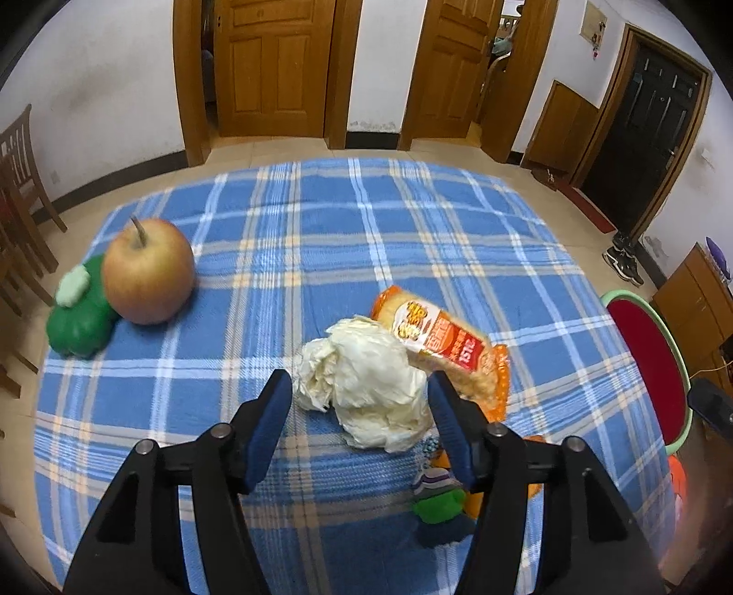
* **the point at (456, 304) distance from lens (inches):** 7.9
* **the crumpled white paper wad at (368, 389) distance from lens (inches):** 4.4
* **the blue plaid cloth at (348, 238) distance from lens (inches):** 8.9
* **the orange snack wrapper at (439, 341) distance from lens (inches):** 6.1
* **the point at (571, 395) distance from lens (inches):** 6.4
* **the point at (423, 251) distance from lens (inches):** 9.0
